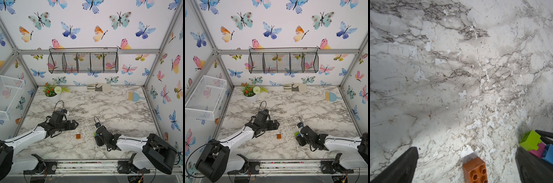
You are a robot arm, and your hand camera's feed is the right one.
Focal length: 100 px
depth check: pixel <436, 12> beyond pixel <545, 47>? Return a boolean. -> false
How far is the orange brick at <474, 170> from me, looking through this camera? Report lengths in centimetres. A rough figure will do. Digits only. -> 15
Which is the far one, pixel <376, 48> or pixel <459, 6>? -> pixel <459, 6>
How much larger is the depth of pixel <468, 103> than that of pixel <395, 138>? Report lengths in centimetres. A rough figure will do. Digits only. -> 5
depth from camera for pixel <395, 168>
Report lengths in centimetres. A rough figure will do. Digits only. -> 7
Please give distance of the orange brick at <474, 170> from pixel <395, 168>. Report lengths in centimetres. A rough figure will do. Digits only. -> 12
